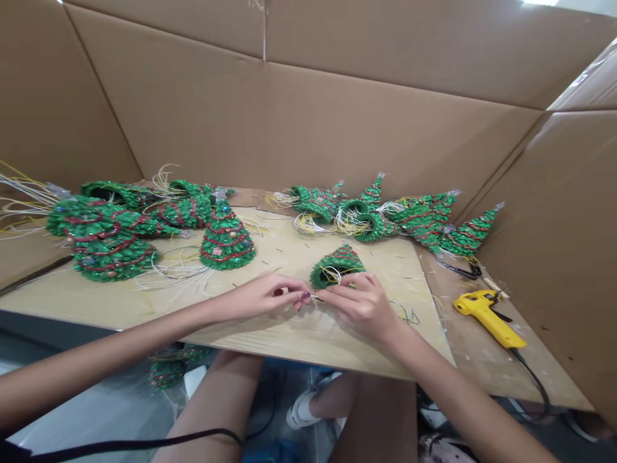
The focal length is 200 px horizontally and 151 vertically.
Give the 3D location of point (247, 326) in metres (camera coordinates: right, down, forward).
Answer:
(-0.090, 0.187, 0.310)

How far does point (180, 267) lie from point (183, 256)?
0.116 ft

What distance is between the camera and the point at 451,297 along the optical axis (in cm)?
39.9

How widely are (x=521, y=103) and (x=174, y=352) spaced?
1.591 meters

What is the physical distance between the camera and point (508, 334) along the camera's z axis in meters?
0.311

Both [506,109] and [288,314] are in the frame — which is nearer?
[288,314]

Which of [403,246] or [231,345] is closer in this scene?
[231,345]

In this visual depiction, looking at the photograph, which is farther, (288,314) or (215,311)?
(288,314)

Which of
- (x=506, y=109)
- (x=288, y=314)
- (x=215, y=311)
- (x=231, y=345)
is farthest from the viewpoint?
(x=506, y=109)

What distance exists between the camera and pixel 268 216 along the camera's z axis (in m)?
0.582

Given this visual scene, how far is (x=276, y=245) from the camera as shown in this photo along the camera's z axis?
19.02 inches

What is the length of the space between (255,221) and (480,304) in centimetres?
54.5

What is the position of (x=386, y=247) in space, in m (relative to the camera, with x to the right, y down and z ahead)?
(0.214, 0.055, 0.537)

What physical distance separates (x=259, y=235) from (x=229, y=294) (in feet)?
0.906

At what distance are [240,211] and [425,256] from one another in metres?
0.538

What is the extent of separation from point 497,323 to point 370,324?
272 mm

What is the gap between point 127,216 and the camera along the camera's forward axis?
416mm

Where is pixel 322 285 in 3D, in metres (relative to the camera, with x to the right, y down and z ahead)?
(0.027, 0.126, 0.362)

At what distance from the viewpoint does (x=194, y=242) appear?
17.93 inches

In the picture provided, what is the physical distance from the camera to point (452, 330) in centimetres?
33.6

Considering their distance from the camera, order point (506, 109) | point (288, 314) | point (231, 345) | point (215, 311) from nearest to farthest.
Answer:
point (215, 311) → point (231, 345) → point (288, 314) → point (506, 109)

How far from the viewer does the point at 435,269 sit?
47.2 cm

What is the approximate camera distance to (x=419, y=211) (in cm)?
52.7
